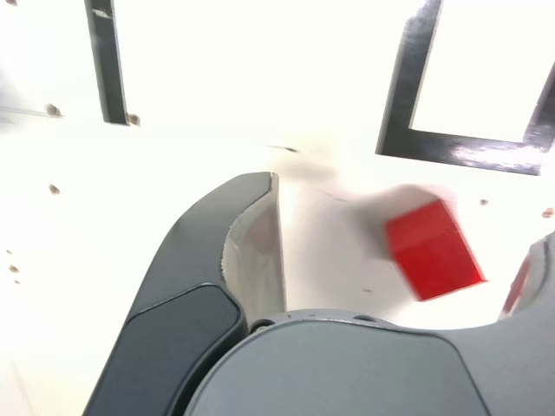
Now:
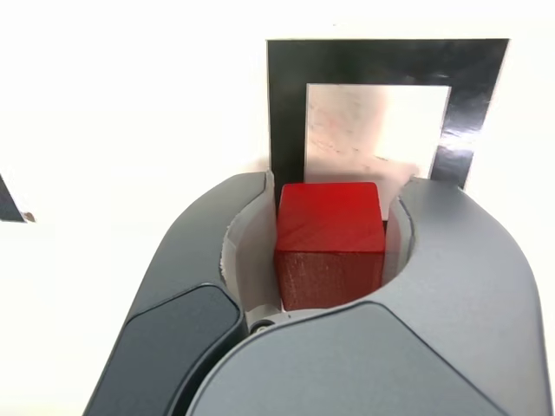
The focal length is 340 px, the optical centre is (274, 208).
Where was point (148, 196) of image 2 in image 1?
[264, 101]
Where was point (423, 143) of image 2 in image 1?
[542, 59]
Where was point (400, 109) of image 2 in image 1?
[527, 23]
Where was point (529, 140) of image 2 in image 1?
out of view
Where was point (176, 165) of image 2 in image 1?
[300, 70]
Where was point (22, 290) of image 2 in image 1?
[99, 204]
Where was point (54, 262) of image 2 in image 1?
[144, 171]
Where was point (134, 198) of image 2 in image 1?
[249, 103]
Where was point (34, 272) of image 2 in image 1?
[119, 183]
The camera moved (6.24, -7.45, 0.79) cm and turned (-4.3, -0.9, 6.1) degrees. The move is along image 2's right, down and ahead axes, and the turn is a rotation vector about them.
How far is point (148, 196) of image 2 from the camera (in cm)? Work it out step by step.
In image 1: (264, 101)
Lens distortion: small
Without the rotation = (264, 101) rotated by (4.3, 0.9, -6.1) degrees = (256, 74)
Parallax in y = 74 - 196 = -122 px
Pixels from centre = 74 - 208 = -134 px
Depth = (focal length * move down - pixels from centre * move ahead) / parallax = (340 * (-7.45) - (-134) * 0.79) / (-122) = (-2533 - (-105.86)) / (-122) = -2427.14 / (-122) = 19.9 cm
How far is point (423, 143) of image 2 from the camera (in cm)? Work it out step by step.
In image 1: (542, 59)
Lens distortion: small
Without the rotation = (542, 59) rotated by (4.3, 0.9, -6.1) degrees = (542, -5)
Parallax in y = -5 - 143 = -148 px
Pixels from centre = -5 - 208 = -213 px
Depth = (focal length * move down - pixels from centre * move ahead) / parallax = (340 * (-7.45) - (-213) * 0.79) / (-148) = (-2533 - (-168.27)) / (-148) = -2364.73 / (-148) = 16.0 cm
